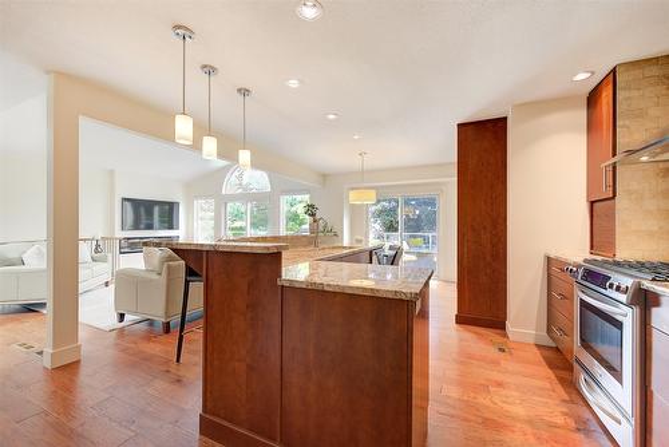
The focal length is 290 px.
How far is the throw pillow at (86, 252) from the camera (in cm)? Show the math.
Edge pixels: (83, 241), (83, 263)
True span: about 40.1 cm
Span in the image = 263 - 241 = 22 px
Depth = focal length * true span / span in the image = 290 * 40.1 / 22 = 528.6 cm
